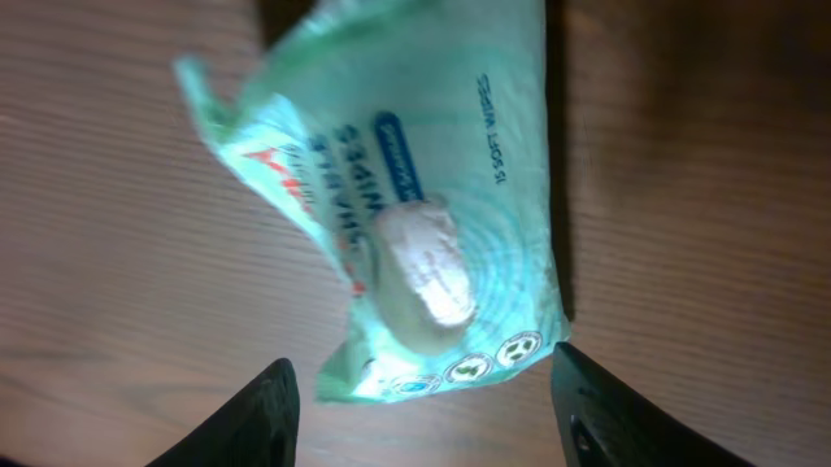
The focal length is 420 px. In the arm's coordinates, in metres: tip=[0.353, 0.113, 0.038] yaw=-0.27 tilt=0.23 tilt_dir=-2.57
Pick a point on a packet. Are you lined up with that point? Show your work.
Packet: at (379, 131)
Going straight down, the gripper lands at: (416, 353)
Offset right in the picture ≈ -0.008 m
Offset up in the picture ≈ 0.054 m
Picture right, in the arm's axes = (cos(yaw), sin(yaw)) = (cos(-0.27), sin(-0.27)) = (0.964, -0.267)
Picture up, in the arm's axes = (-sin(yaw), cos(yaw)) = (0.267, 0.964)
Move = offset right · picture right + offset up · picture up = -0.008 · (0.964, -0.267) + 0.054 · (0.267, 0.964) = (0.007, 0.054) m
Goal = tip + move = (0.353, 0.113) + (0.007, 0.054) = (0.360, 0.167) m
Distance to move = √(0.007² + 0.054²) = 0.054 m
Lined up (within 0.02 m)? 0.054 ≥ 0.02, so no
